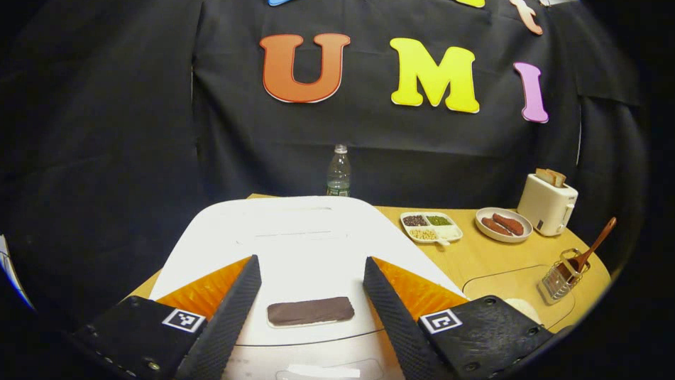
Question: how far away is pixel (263,150) from the camera in this shot
Answer: 27.5 in

Question: camera to pixel (446,182) distance pls
Answer: 28.9 in

Question: Between pixel (263,150) and pixel (192,86), what's the distance?
Answer: 15.3 in

Question: Who's closer to the camera, pixel (447,270) or pixel (192,86)?
Answer: pixel (447,270)

Question: How far is pixel (186,104) from me, looking through this camera?
Answer: 23.1 in

Question: Is it pixel (493,136) or pixel (234,323) that's farther from the camera?
Answer: pixel (493,136)

Question: What's the length of the vector from pixel (447,270) to pixel (186,104)?
Answer: 35.4 in

